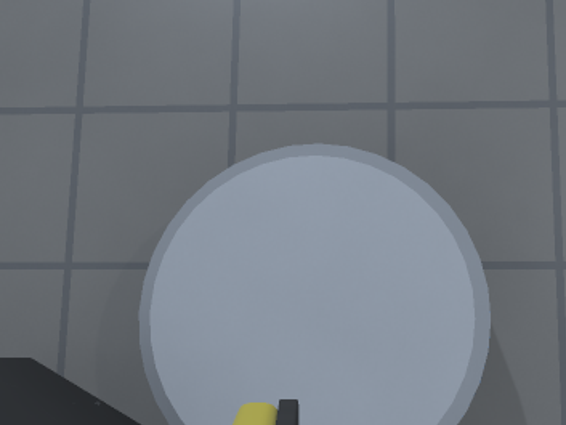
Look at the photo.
Quick one: depth of the can at pixel (318, 311)? (Unit: cm)
19.8

Let me know the depth of the surface at (250, 363). (Unit: cm)
19.8

Depth to the surface at (254, 45), please. (Unit: cm)
24.9

Let me know the depth of the surface at (58, 255). (Unit: cm)
24.7

What's the depth to the surface at (390, 44)? (Unit: cm)
24.3

How far away from the viewer does the surface at (444, 45) sit? (Unit: cm)
24.1

